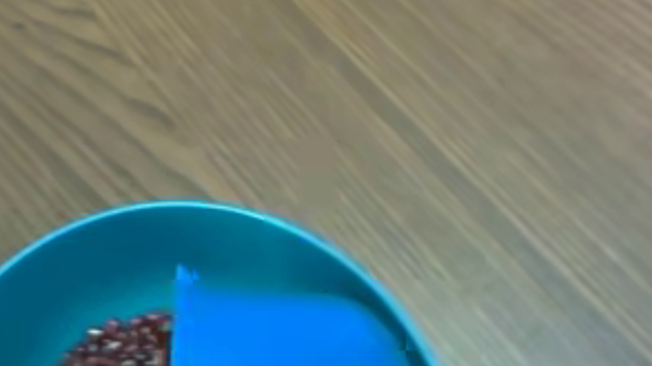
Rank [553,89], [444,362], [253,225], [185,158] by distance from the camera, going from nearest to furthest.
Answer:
[253,225]
[444,362]
[185,158]
[553,89]

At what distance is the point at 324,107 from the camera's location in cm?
36.5

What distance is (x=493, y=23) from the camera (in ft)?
1.279

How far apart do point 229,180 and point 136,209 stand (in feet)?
0.389

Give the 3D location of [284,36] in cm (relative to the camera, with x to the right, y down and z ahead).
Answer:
(-2.3, -7.7, 38.1)

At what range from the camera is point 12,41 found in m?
0.372

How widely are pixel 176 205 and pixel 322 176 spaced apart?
0.131m

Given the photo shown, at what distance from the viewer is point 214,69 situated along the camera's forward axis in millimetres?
371

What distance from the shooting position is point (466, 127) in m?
0.364

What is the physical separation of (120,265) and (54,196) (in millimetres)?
109

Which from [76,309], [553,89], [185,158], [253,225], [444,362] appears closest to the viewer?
[253,225]

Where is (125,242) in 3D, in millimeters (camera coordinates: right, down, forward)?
(-69, 21, 240)

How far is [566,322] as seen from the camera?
32.9 centimetres

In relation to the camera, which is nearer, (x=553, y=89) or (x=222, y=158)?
(x=222, y=158)

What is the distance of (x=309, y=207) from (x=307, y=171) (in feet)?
0.060

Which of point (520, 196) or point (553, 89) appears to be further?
point (553, 89)

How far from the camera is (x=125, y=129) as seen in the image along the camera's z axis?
354 millimetres

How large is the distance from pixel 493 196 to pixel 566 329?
0.213 feet

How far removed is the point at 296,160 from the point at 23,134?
141mm

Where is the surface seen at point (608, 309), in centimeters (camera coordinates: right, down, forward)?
(11.7, 5.4, 33.2)

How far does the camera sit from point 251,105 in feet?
1.193

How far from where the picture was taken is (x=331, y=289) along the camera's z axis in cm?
23.4

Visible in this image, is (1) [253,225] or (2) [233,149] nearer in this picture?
(1) [253,225]
